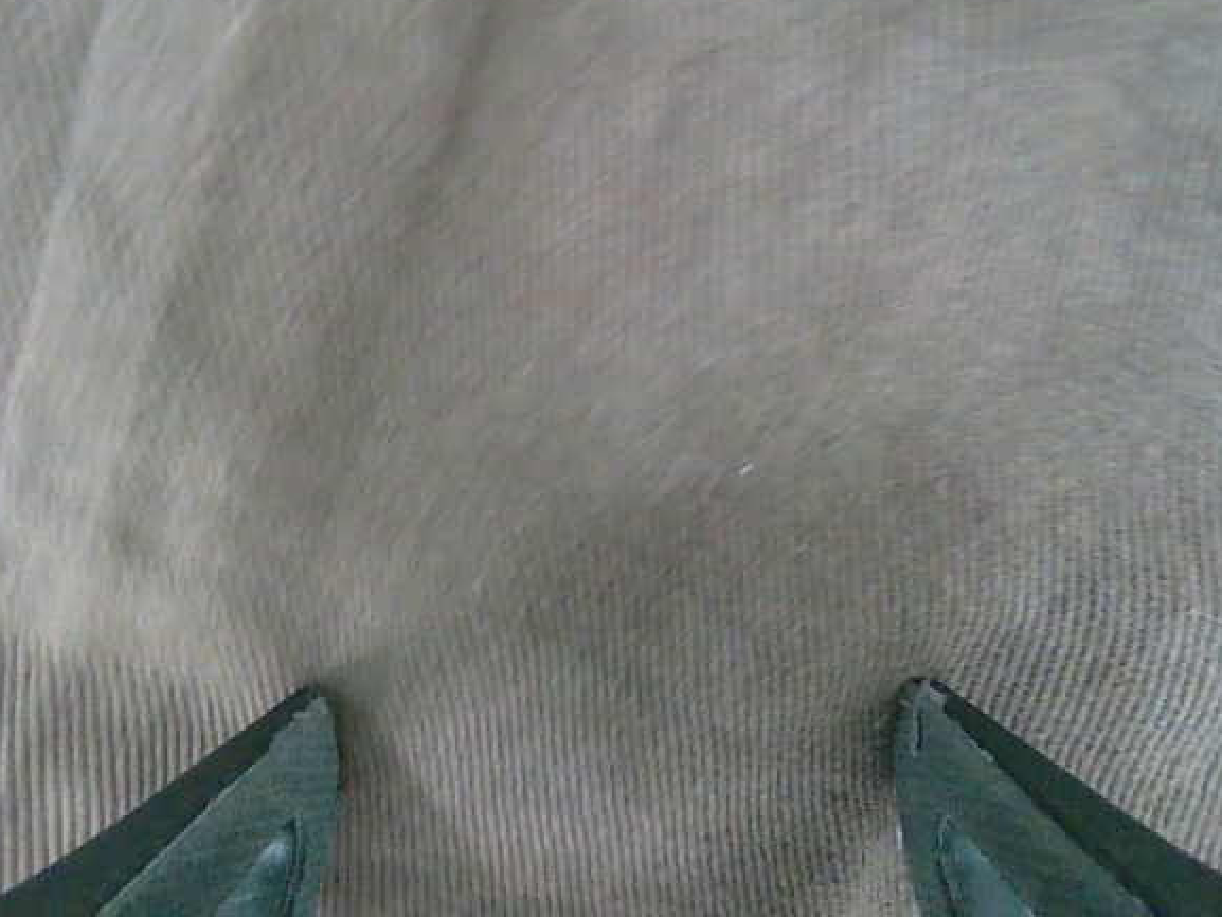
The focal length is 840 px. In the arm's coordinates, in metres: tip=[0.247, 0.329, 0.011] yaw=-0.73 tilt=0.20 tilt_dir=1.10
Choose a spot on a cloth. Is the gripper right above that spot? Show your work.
Cloth: at (606, 346)
Going straight down, the gripper lands at: (617, 718)
Offset right in the image ~ -0.001 m
Offset up in the image ~ 0.043 m
Image right, in the arm's axes = (cos(yaw), sin(yaw)) = (cos(-0.73), sin(-0.73)) = (0.745, -0.667)
Image up, in the arm's axes = (-sin(yaw), cos(yaw)) = (0.667, 0.745)
Move = offset right * image right + offset up * image up = -0.001 * (0.745, -0.667) + 0.043 * (0.667, 0.745) = (0.028, 0.033) m
Target = tip + move = (0.247, 0.329) + (0.028, 0.033) = (0.275, 0.362) m
Length of the move = sqrt(0.028**2 + 0.033**2) = 0.043 m
Lined up (within 0.02 m)? 0.043 >= 0.02, so no
